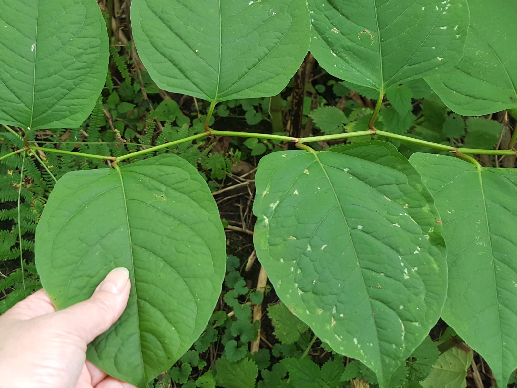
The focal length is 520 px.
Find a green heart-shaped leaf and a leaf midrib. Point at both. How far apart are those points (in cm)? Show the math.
Green heart-shaped leaf: at (139, 242), depth: about 29.0 cm
Leaf midrib: at (353, 251), depth: about 27.6 cm
Gap in the image plane: about 11.4 cm
Depth gap = 29.0 - 27.6 = 1.4 cm
Total distance = sqrt(gap in the image plane^2 + depth gap^2) = sqrt(11.4^2 + 1.4^2) = 11.5 cm
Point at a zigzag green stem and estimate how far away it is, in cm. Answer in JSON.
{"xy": [162, 145], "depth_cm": 32.5}
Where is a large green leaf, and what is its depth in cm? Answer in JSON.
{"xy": [508, 257], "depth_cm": 29.7}
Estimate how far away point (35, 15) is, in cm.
31.9
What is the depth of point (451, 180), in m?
0.314
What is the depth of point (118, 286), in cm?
28.0
